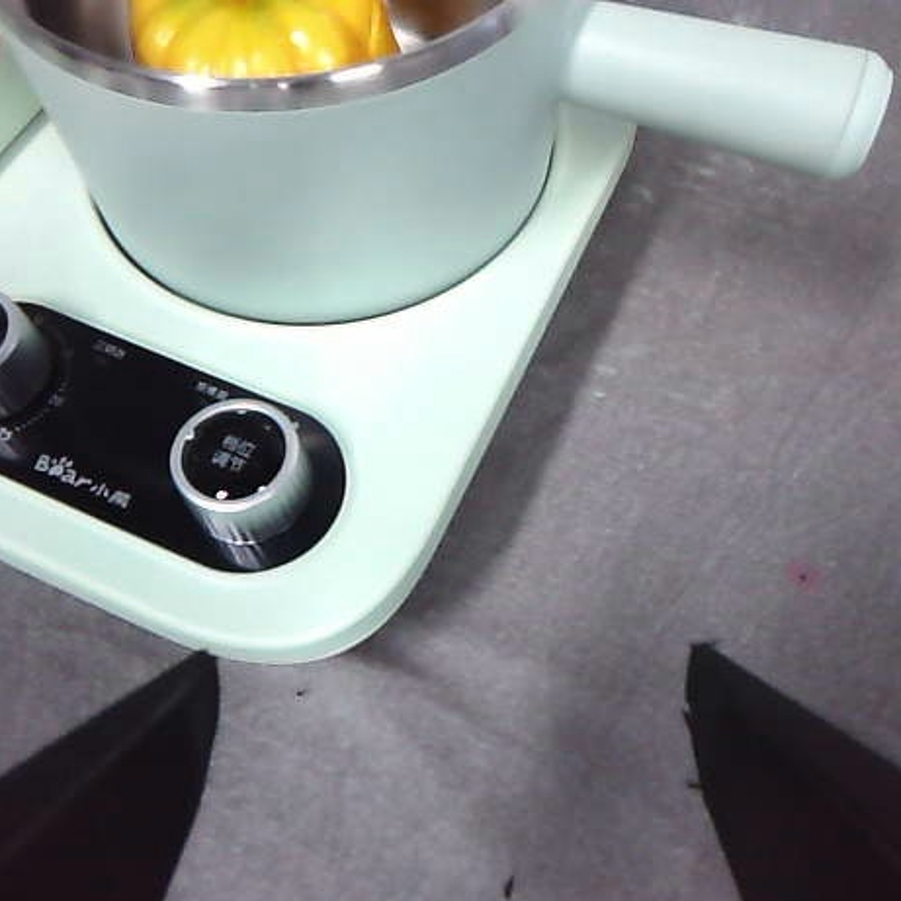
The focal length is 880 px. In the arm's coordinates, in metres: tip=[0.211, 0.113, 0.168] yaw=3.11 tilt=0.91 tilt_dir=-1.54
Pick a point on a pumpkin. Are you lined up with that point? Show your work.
Pumpkin: at (264, 34)
Going straight down, the gripper lands at: (489, 839)
Offset right in the picture ~ -0.056 m
Offset up in the picture ~ 0.195 m
Picture right, in the arm's axes = (cos(yaw), sin(yaw)) = (cos(3.11), sin(3.11)) = (-1.000, 0.032)
Picture up, in the arm's axes = (-sin(yaw), cos(yaw)) = (-0.032, -1.000)
Move = offset right * picture right + offset up * picture up = -0.056 * (-1.000, 0.032) + 0.195 * (-0.032, -1.000) = (0.050, -0.197) m
Goal = tip + move = (0.211, 0.113) + (0.050, -0.197) = (0.261, -0.084) m
Length of the move = sqrt(0.050**2 + (-0.197)**2) = 0.203 m
Lined up (within 0.02 m)? 0.203 >= 0.02, so no
